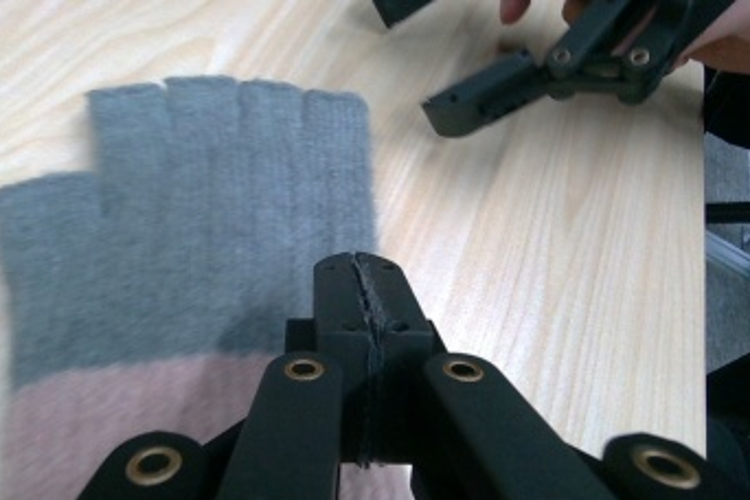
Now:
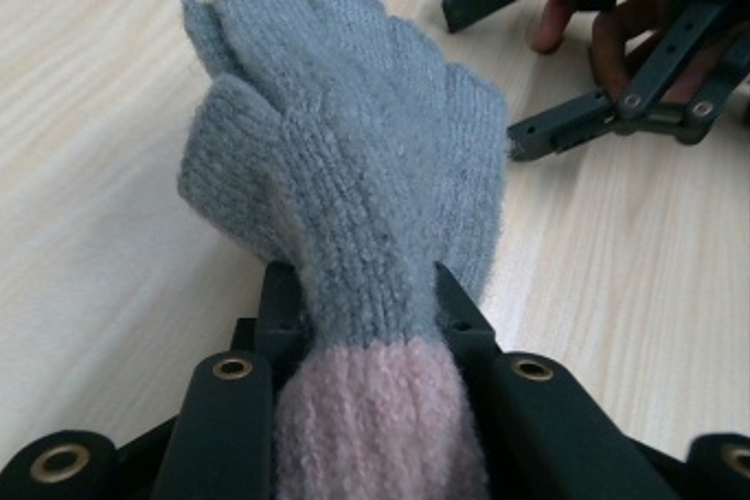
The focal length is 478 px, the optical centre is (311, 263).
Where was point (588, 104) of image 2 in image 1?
moved
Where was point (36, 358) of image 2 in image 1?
out of view
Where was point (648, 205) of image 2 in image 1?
[589, 200]
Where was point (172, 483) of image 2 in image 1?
on the gripper
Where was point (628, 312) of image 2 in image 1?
[564, 316]
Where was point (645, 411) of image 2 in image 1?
[582, 426]
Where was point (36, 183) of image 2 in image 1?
out of view
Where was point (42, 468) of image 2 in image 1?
on the gripper
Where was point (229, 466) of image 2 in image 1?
on the gripper
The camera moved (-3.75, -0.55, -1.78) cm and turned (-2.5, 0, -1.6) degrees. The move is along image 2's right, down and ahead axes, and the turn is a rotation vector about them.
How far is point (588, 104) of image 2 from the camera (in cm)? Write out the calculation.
In image 1: it moved, so can't triangulate
Depth ~ 19.1 cm
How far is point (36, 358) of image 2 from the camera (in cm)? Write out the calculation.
In image 1: out of view, so can't triangulate
Depth ~ 13.4 cm
